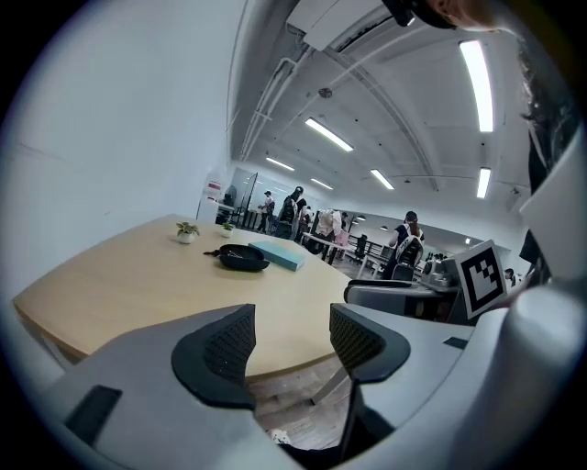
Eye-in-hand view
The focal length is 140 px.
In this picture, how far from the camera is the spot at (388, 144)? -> About 2.95 m.
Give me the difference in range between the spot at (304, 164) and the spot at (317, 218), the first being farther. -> About 2.95 m.
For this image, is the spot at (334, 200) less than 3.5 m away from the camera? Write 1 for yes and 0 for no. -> 0
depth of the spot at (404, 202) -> About 4.41 m.
